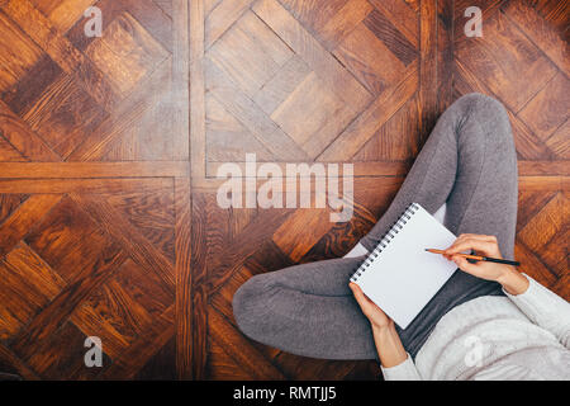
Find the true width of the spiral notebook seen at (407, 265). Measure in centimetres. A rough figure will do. 16 centimetres.
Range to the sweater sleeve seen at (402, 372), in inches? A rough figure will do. 33 inches.
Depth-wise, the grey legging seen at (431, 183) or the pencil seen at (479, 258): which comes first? The pencil.
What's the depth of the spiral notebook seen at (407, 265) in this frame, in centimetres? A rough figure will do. 88 centimetres.
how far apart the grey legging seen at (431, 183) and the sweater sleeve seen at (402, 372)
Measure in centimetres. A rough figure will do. 39 centimetres.
